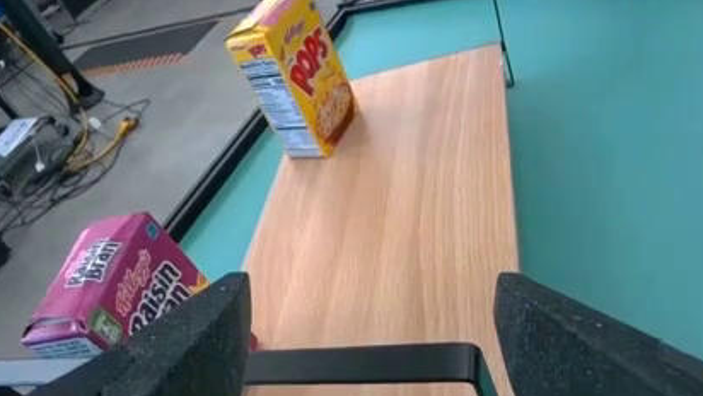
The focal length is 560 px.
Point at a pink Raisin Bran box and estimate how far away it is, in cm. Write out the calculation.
Position in the image: (115, 289)
Opposite edges: (21, 337), (173, 239)
Size in the image = sqrt((173 - 21)**2 + (337 - 239)**2) = 181 px
Actual size ~ 8.2 cm
Depth = focal length * actual size / size in the image = 560 * 8.2 / 181 = 25.4 cm
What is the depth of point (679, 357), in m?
0.071
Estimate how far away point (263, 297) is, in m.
0.377
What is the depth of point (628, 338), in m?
0.076
